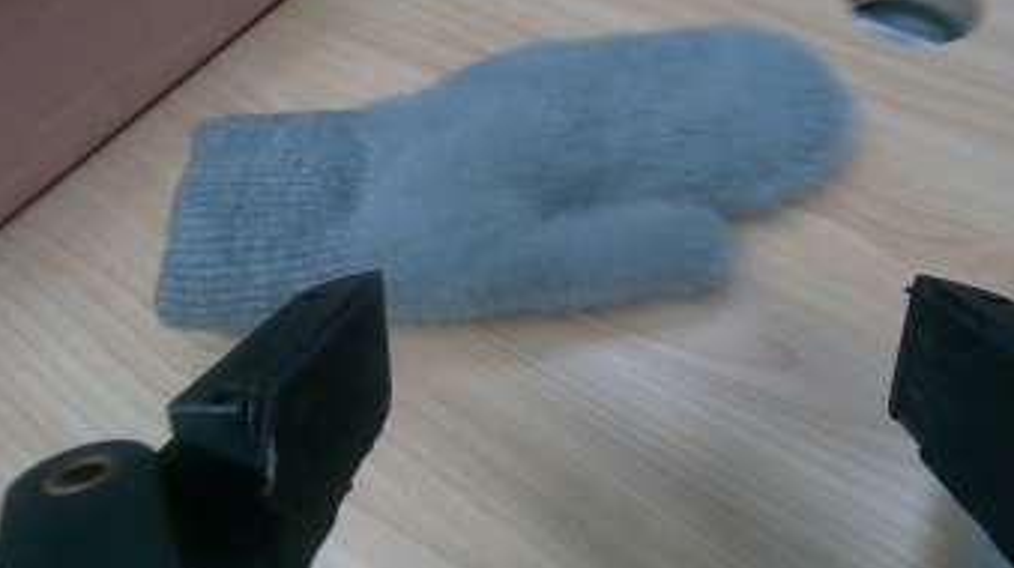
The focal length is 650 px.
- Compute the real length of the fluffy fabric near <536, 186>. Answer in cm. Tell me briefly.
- Lengthwise, the fluffy fabric near <536, 186> comes in at around 21.4cm.
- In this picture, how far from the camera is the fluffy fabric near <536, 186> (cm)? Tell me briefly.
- The fluffy fabric near <536, 186> sits 19.9cm from the camera.
